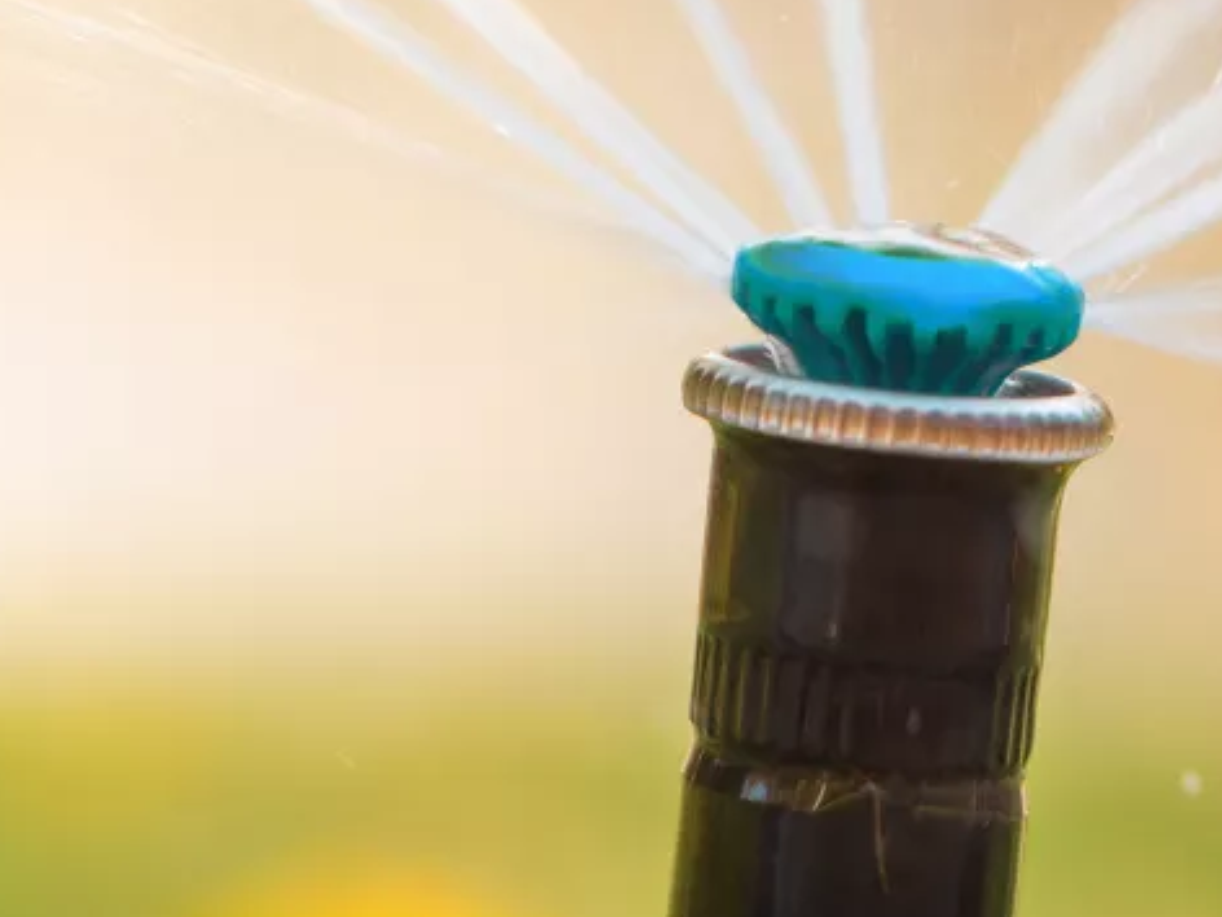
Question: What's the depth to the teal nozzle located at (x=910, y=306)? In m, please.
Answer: Approx. 0.218 meters

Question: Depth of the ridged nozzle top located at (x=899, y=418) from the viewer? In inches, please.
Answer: Approx. 8.5 inches

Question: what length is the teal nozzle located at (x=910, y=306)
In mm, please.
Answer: Approx. 19 millimeters

